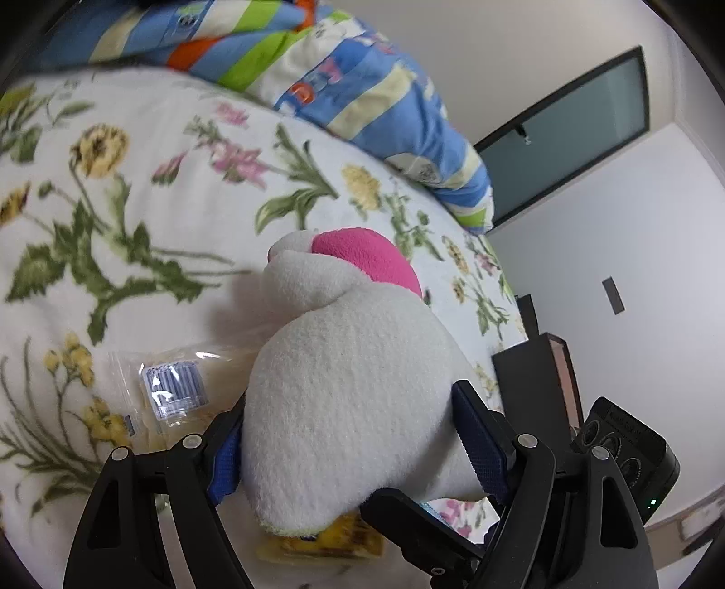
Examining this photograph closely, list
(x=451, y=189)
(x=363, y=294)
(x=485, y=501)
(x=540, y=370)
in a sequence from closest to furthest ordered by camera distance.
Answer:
(x=363, y=294) < (x=485, y=501) < (x=540, y=370) < (x=451, y=189)

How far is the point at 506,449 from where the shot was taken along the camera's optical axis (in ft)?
0.223

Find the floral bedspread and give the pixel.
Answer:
[113,217]

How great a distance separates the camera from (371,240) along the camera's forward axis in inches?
6.27

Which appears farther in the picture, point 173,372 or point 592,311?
point 592,311

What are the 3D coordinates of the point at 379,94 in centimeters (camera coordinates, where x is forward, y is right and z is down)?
(36.3, 3.1, -35.7)

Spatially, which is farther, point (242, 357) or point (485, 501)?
point (485, 501)

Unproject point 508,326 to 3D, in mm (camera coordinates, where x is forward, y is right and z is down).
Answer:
(579, 339, 39)

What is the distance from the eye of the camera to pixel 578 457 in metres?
0.061

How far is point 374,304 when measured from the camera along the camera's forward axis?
0.116 m

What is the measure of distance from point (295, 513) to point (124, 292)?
168 millimetres

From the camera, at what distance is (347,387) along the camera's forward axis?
94mm

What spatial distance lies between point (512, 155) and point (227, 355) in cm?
175.3

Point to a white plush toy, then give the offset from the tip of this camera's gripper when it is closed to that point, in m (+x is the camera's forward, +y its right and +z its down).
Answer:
[344, 399], offset (-0.038, -0.005, -0.004)

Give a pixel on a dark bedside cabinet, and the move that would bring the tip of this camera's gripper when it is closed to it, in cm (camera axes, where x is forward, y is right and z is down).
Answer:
[538, 380], offset (25.0, 29.3, 8.3)

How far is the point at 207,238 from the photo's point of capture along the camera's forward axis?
197 millimetres

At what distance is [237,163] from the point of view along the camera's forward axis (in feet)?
0.820

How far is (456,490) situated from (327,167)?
0.392 m

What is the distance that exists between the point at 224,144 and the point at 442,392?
0.320 m

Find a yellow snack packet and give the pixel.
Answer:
[181,385]

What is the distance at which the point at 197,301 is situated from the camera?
0.173m
